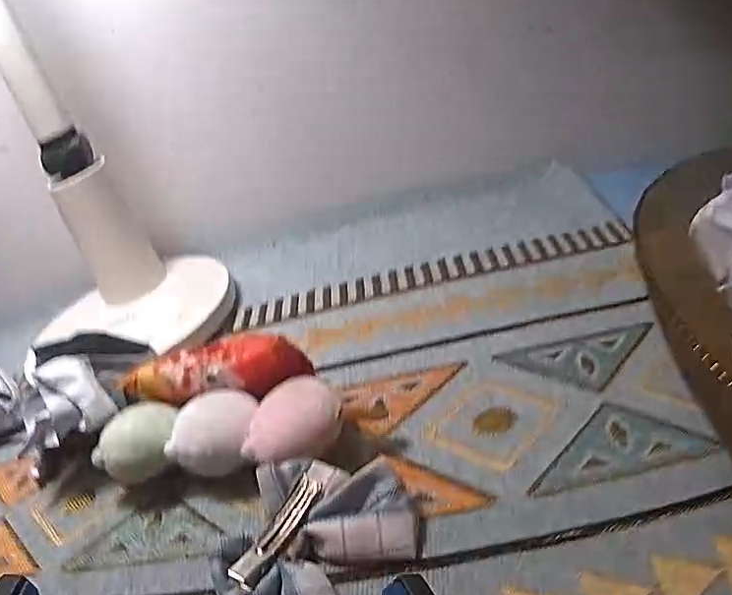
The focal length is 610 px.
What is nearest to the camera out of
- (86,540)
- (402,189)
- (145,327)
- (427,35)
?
(86,540)

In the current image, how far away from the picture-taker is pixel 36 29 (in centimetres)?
37.6

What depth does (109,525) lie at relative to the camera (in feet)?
0.78

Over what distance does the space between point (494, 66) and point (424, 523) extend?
33.3 cm

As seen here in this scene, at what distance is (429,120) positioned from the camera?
43.3 cm

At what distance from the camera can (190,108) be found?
41.8cm

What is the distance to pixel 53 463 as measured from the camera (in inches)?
11.15

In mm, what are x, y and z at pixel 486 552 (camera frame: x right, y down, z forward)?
(44, 83, 192)

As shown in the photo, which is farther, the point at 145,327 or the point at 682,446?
the point at 145,327

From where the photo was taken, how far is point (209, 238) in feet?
1.52

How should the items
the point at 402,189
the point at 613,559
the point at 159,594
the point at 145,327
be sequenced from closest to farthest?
the point at 613,559
the point at 159,594
the point at 145,327
the point at 402,189

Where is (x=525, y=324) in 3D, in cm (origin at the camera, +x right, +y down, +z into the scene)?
(8.1, 1.1, 30.2)

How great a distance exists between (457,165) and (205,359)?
0.864 ft

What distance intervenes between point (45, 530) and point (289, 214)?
11.49 inches

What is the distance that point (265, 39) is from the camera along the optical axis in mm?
400

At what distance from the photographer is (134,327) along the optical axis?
0.37 m

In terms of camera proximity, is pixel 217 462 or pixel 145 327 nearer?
pixel 217 462

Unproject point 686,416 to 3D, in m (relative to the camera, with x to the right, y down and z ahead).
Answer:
(0.135, 0.040, 0.224)

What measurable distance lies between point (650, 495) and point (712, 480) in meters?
0.03

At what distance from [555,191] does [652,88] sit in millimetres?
131

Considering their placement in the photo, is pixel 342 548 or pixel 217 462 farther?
pixel 217 462

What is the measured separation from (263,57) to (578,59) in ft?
0.75

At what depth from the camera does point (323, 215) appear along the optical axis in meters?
0.46
